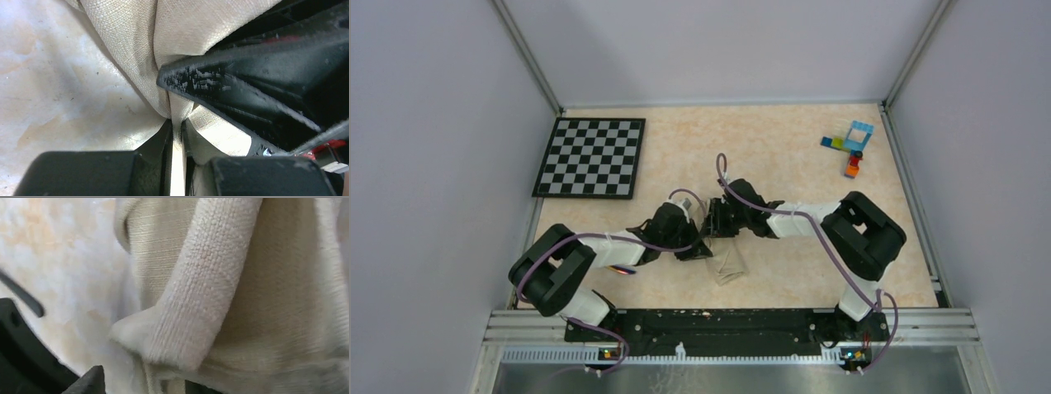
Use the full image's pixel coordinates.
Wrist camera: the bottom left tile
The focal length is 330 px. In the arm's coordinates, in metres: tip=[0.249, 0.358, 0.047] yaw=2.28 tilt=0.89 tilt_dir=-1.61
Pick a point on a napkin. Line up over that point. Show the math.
Napkin: pixel (258, 293)
Where the gripper would land: (186, 352)
Gap right in the image ≈ 0.042 m
Gap up in the image ≈ 0.039 m
Image right, in the arm's axes = (cos(yaw), sin(yaw)) = (cos(2.28), sin(2.28)) = (-0.651, 0.759)
Image up, in the arm's axes = (-sin(yaw), cos(yaw)) = (-0.759, -0.651)
Move = gap right × image right + gap up × image up = 0.042 × (-0.651, 0.759) + 0.039 × (-0.759, -0.651) = (-0.057, 0.006) m
Target = tip + move = (0.249, 0.358) + (-0.057, 0.006) = (0.192, 0.364) m
Length of the move = √((-0.057)² + 0.006²) = 0.057 m
Lined up before moving (within 0.02 m)? 0.057 ≥ 0.02, so no
